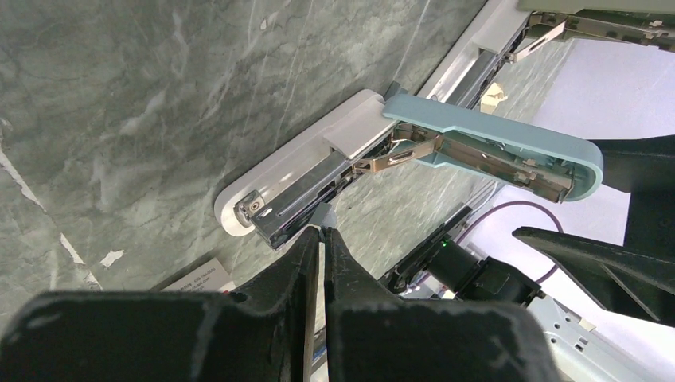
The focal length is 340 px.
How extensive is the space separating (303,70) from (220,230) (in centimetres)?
8.6

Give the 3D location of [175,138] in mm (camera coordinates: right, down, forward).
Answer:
(-58, -20, 123)

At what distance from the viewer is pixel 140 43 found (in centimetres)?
9.8

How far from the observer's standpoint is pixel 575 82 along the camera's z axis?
21.43 inches

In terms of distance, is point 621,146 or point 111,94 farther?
point 621,146

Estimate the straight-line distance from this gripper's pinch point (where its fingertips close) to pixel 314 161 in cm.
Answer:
3.5

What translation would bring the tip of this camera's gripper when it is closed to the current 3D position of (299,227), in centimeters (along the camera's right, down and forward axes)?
(-1.0, -0.2, 0.4)

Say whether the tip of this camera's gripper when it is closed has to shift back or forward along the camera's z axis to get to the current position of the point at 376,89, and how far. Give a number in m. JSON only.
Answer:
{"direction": "forward", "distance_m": 0.045}

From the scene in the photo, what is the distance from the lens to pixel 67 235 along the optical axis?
11.4 centimetres

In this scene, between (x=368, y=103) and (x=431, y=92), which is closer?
(x=368, y=103)

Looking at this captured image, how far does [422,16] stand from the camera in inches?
7.29

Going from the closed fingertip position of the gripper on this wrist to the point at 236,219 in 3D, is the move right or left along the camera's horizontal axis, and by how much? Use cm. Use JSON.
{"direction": "left", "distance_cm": 4.0}

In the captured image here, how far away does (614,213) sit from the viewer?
59.5 centimetres

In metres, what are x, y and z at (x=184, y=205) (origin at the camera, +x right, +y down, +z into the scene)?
(-0.064, 0.005, 0.143)

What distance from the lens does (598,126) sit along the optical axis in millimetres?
550

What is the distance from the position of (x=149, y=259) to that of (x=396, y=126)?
0.421ft

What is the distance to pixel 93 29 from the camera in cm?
8.8

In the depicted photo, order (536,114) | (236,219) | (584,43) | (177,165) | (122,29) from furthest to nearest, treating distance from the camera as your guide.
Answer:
(536,114), (584,43), (236,219), (177,165), (122,29)

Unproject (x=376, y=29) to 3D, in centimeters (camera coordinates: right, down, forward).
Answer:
(1.9, -7.9, 16.5)

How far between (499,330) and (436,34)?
210 mm

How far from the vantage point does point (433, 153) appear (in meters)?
0.17

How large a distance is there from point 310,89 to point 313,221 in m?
0.06

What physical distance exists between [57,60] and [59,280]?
0.08 metres

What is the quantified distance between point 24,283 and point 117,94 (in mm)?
72

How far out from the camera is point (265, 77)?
13.6 centimetres

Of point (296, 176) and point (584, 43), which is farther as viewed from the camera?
point (584, 43)

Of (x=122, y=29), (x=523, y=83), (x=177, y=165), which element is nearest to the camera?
(x=122, y=29)
